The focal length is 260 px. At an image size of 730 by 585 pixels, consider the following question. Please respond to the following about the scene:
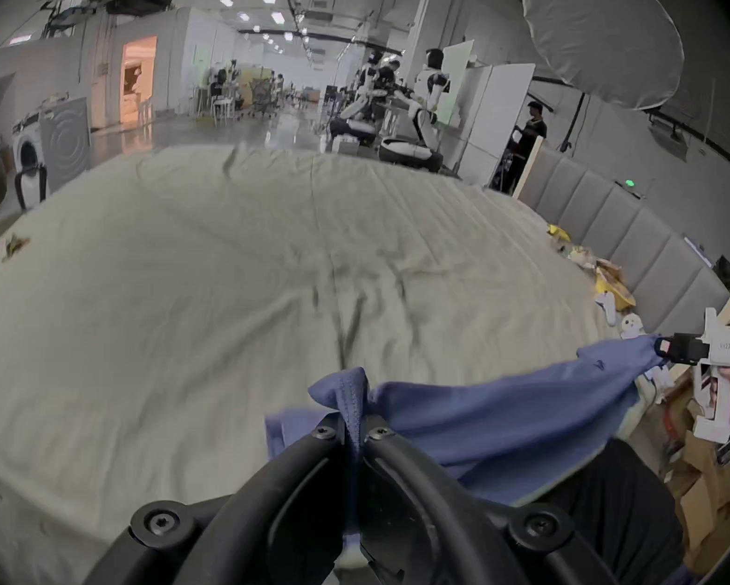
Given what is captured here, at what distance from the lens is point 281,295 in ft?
1.039

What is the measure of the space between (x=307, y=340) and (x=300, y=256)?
15.6 centimetres

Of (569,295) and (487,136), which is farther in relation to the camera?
(487,136)

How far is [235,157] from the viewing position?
0.713 metres

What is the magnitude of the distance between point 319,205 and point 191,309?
35.5 cm

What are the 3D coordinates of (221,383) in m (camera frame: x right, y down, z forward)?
(-0.133, 0.085, 0.214)

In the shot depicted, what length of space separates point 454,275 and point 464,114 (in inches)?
156.10

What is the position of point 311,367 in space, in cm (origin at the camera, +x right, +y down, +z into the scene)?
(-5.3, 7.5, 25.3)

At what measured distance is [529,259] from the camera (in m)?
0.639

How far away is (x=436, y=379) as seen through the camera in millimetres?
281

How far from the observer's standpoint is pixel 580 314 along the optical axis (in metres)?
0.508

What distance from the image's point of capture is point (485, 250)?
590 millimetres

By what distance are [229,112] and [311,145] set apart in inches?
100.68

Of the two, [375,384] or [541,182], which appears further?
[541,182]

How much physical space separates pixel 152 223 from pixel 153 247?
0.089m

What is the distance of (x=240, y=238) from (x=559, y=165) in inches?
53.42

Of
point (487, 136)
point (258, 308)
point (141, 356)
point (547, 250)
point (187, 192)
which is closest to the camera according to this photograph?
point (141, 356)

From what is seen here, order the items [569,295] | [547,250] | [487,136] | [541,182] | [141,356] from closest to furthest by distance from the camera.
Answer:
[141,356]
[569,295]
[547,250]
[541,182]
[487,136]

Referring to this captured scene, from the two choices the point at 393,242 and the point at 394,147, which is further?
the point at 394,147

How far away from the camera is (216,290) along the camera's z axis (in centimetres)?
29.6

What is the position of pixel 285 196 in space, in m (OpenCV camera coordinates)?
(-0.172, -0.213, 0.543)

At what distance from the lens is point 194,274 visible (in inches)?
12.07

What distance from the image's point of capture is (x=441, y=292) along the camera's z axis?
40.8 centimetres
